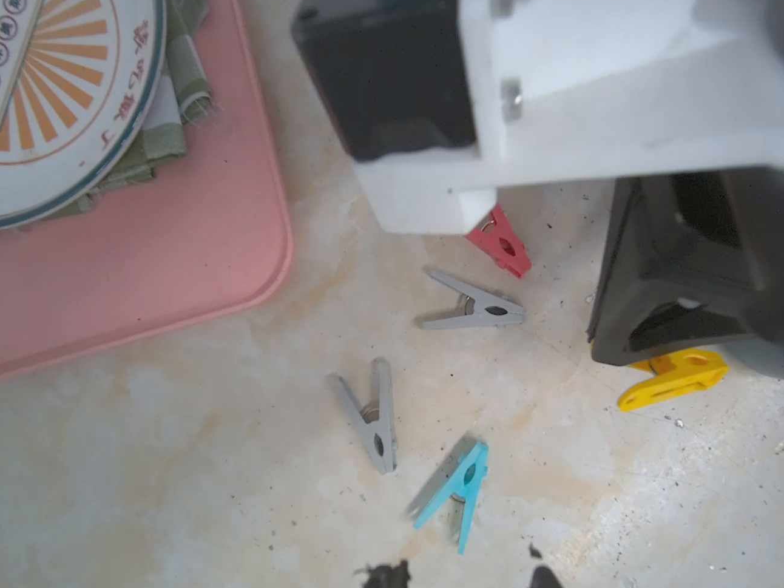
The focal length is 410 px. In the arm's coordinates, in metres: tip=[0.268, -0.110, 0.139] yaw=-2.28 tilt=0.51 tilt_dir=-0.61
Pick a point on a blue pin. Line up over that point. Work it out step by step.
Blue pin: pixel (462, 485)
Spot straight below the gripper: (460, 457)
Offset right in the image: about 0.001 m
Offset up in the image: about -0.014 m
Image right, in the arm's axes = (cos(yaw), sin(yaw)) = (cos(-2.28), sin(-2.28)) = (-0.651, -0.759)
Image up, in the arm's axes = (-sin(yaw), cos(yaw)) = (0.759, -0.651)
Move = offset right * image right + offset up * image up = 0.001 * (-0.651, -0.759) + (-0.014) * (0.759, -0.651) = (-0.011, 0.008) m
New position = tip + move = (0.268, -0.110) + (-0.011, 0.008) = (0.257, -0.102) m
Distance to move = sqrt((-0.011)^2 + 0.008^2) = 0.014 m
Lined up to begin with (within 0.02 m)? 0.014 < 0.02, so yes
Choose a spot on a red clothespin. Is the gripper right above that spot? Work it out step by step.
Red clothespin: pixel (494, 235)
Spot straight below the gripper: (460, 457)
Offset right in the image: about 0.018 m
Offset up in the image: about 0.108 m
Image right, in the arm's axes = (cos(yaw), sin(yaw)) = (cos(-2.28), sin(-2.28)) = (-0.651, -0.759)
Image up, in the arm's axes = (-sin(yaw), cos(yaw)) = (0.759, -0.651)
Move = offset right * image right + offset up * image up = 0.018 * (-0.651, -0.759) + 0.108 * (0.759, -0.651) = (0.070, -0.084) m
New position = tip + move = (0.268, -0.110) + (0.070, -0.084) = (0.338, -0.194) m
Distance to move = sqrt(0.070^2 + (-0.084)^2) = 0.109 m
Lined up (within 0.02 m)? 0.109 >= 0.02, so no
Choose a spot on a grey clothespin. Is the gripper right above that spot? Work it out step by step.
Grey clothespin: pixel (372, 420)
Spot straight below the gripper: (460, 457)
Offset right in the image: about -0.046 m
Offset up in the image: about 0.018 m
Image right, in the arm's axes = (cos(yaw), sin(yaw)) = (cos(-2.28), sin(-2.28)) = (-0.651, -0.759)
Image up, in the arm's axes = (-sin(yaw), cos(yaw)) = (0.759, -0.651)
Move = offset right * image right + offset up * image up = -0.046 * (-0.651, -0.759) + 0.018 * (0.759, -0.651) = (0.044, 0.023) m
New position = tip + move = (0.268, -0.110) + (0.044, 0.023) = (0.312, -0.087) m
Distance to move = sqrt(0.044^2 + 0.023^2) = 0.050 m
Lined up (within 0.02 m)? 0.050 >= 0.02, so no
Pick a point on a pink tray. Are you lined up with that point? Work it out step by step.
Pink tray: pixel (178, 255)
Spot straight below the gripper: (460, 457)
Offset right in the image: about -0.160 m
Offset up in the image: about 0.104 m
Image right, in the arm's axes = (cos(yaw), sin(yaw)) = (cos(-2.28), sin(-2.28)) = (-0.651, -0.759)
Image up, in the arm's axes = (-sin(yaw), cos(yaw)) = (0.759, -0.651)
Move = offset right * image right + offset up * image up = -0.160 * (-0.651, -0.759) + 0.104 * (0.759, -0.651) = (0.183, 0.054) m
New position = tip + move = (0.268, -0.110) + (0.183, 0.054) = (0.451, -0.056) m
Distance to move = sqrt(0.183^2 + 0.054^2) = 0.191 m
Lined up (within 0.02 m)? 0.191 >= 0.02, so no
